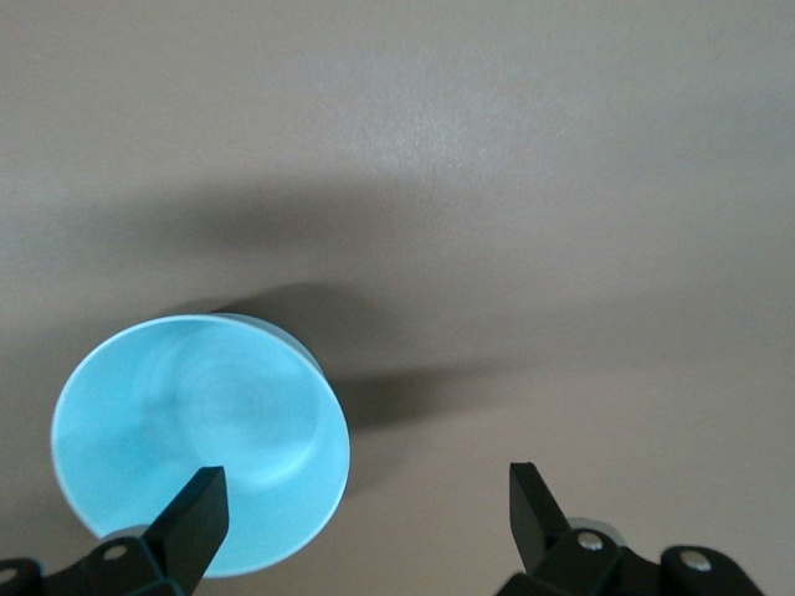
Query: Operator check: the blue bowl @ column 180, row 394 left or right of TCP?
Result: It's left for the blue bowl @ column 180, row 394.
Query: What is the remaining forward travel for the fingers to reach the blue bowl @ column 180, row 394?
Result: Approx. 0.075 m.
